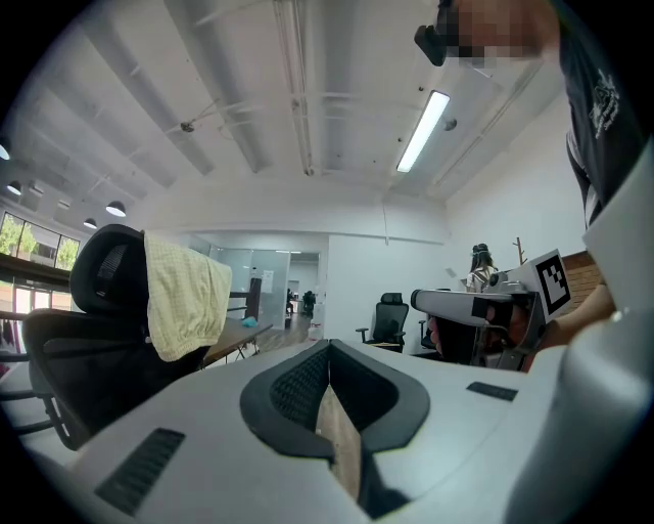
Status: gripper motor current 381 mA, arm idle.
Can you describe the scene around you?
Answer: I'm in a bright, open office or workshop with white walls and a high white ceiling with lights. A black office chair on the left has a pale yellow cloth draped over it, and another office chair stands farther back. A person stands close by on the right, near a device with a black-and-white square marker, and my dark gripper is in front of me.
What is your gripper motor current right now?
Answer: My gripper motor current is 381 mA.
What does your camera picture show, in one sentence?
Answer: It shows a white-walled room with black office chairs, a pale yellow cloth over one of them, and a person standing on the right beside a device with a black-and-white marker.
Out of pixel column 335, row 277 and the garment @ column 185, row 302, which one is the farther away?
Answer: pixel column 335, row 277
